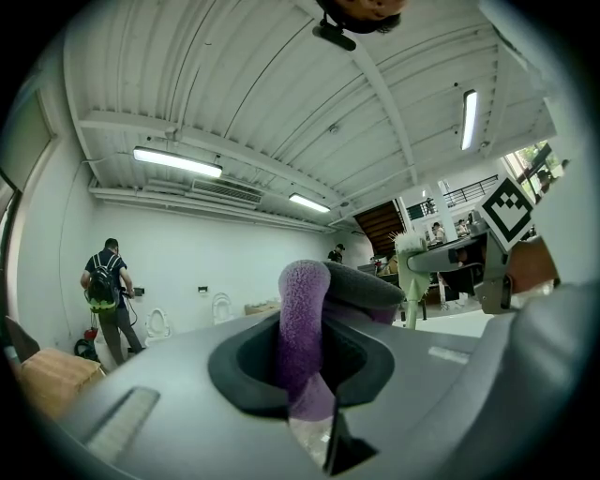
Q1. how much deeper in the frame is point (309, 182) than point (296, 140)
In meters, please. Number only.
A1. 0.79

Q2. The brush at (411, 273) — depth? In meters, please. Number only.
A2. 0.18

